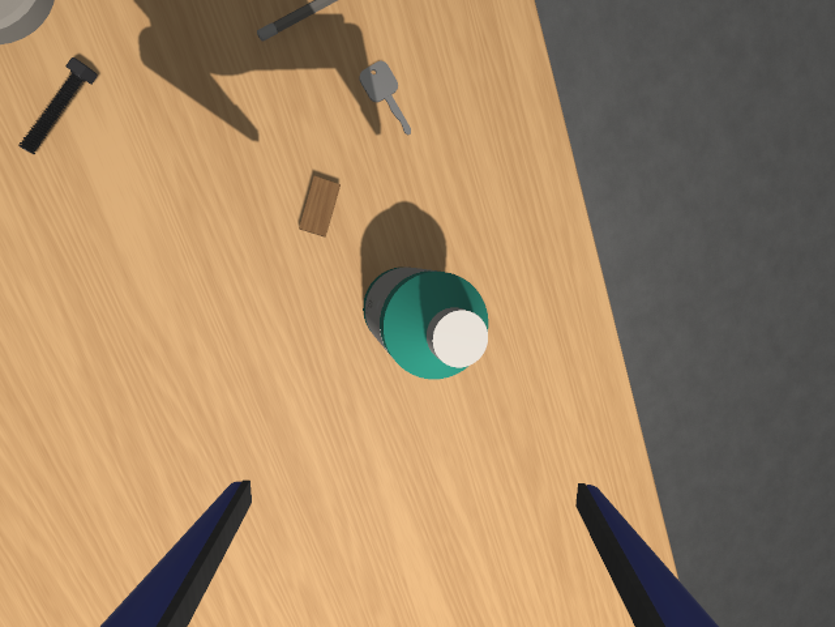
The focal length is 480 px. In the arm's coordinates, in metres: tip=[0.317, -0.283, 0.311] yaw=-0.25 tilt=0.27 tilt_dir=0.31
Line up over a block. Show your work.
Block: at (320, 207)
Where the gripper would land: (335, 320)
Gap right in the image ≈ -0.012 m
Gap up in the image ≈ 0.087 m
Image right, in the arm's axes = (cos(yaw), sin(yaw)) = (cos(-0.25), sin(-0.25)) = (0.969, -0.247)
Image up, in the arm's axes = (-sin(yaw), cos(yaw)) = (0.247, 0.969)
Move = gap right * image right + gap up * image up = -0.012 * (0.969, -0.247) + 0.087 * (0.247, 0.969) = (0.010, 0.087) m
New position = tip + move = (0.317, -0.283) + (0.010, 0.087) = (0.327, -0.196) m
Length of the move = sqrt(0.010^2 + 0.087^2) = 0.088 m
Lined up to begin with (within 0.02 m)? 0.088 >= 0.02, so no
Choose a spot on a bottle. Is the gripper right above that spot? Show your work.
Bottle: at (427, 320)
Where the gripper would land: (335, 320)
Gap right in the image ≈ 0.041 m
Gap up in the image ≈ 0.017 m
Image right, in the arm's axes = (cos(yaw), sin(yaw)) = (cos(-0.25), sin(-0.25)) = (0.969, -0.247)
Image up, in the arm's axes = (-sin(yaw), cos(yaw)) = (0.247, 0.969)
Move = gap right * image right + gap up * image up = 0.041 * (0.969, -0.247) + 0.017 * (0.247, 0.969) = (0.044, 0.006) m
New position = tip + move = (0.317, -0.283) + (0.044, 0.006) = (0.361, -0.277) m
Length of the move = sqrt(0.044^2 + 0.006^2) = 0.044 m
Lined up (within 0.02 m)? 0.044 >= 0.02, so no
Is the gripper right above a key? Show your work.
Key: at (382, 89)
Where the gripper would land: (335, 320)
Gap right in the image ≈ 0.036 m
Gap up in the image ≈ 0.177 m
Image right, in the arm's axes = (cos(yaw), sin(yaw)) = (cos(-0.25), sin(-0.25)) = (0.969, -0.247)
Image up, in the arm's axes = (-sin(yaw), cos(yaw)) = (0.247, 0.969)
Move = gap right * image right + gap up * image up = 0.036 * (0.969, -0.247) + 0.177 * (0.247, 0.969) = (0.079, 0.163) m
New position = tip + move = (0.317, -0.283) + (0.079, 0.163) = (0.396, -0.120) m
Length of the move = sqrt(0.079^2 + 0.163^2) = 0.181 m
Lined up (within 0.02 m)? 0.181 >= 0.02, so no
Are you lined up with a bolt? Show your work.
Bolt: at (58, 105)
Where the gripper would land: (335, 320)
Gap right in the image ≈ -0.179 m
Gap up in the image ≈ 0.146 m
Image right, in the arm's axes = (cos(yaw), sin(yaw)) = (cos(-0.25), sin(-0.25)) = (0.969, -0.247)
Image up, in the arm's axes = (-sin(yaw), cos(yaw)) = (0.247, 0.969)
Move = gap right * image right + gap up * image up = -0.179 * (0.969, -0.247) + 0.146 * (0.247, 0.969) = (-0.137, 0.186) m
New position = tip + move = (0.317, -0.283) + (-0.137, 0.186) = (0.180, -0.097) m
Length of the move = sqrt((-0.137)^2 + 0.186^2) = 0.231 m
Lined up (within 0.02 m)? 0.231 >= 0.02, so no
